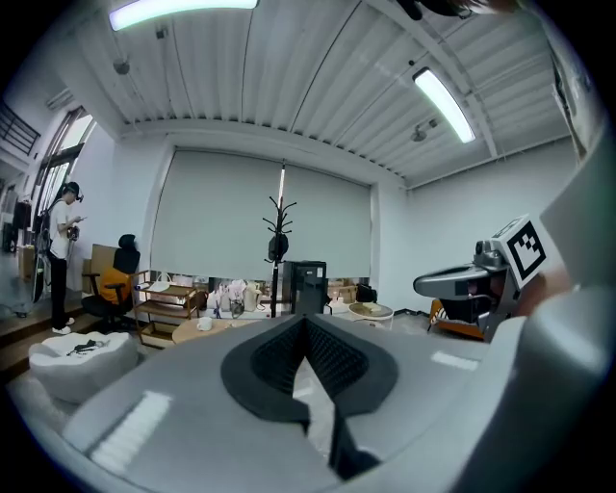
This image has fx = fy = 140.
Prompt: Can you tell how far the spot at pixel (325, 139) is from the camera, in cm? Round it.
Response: Looks like 201 centimeters.

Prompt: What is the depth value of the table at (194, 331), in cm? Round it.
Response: Depth: 88 centimeters.

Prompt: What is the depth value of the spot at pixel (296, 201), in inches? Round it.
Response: 85 inches or so.

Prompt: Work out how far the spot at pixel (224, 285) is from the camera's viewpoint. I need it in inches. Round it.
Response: It's 70 inches away.

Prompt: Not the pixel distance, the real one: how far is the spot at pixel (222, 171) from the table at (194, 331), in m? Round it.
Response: roughly 2.00 meters

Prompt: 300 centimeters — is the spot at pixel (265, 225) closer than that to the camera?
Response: yes

